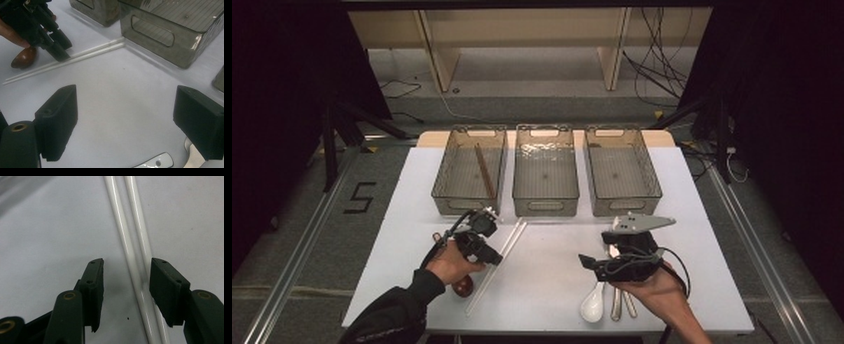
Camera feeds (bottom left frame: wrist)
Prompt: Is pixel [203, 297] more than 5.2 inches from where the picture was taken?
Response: Nope.

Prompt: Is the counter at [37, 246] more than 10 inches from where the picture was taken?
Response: Nope.

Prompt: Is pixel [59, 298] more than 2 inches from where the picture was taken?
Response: Yep.

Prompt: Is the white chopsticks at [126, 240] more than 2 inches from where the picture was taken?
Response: Yep.

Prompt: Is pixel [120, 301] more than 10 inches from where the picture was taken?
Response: Nope.

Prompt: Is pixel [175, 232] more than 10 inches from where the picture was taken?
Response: Nope.

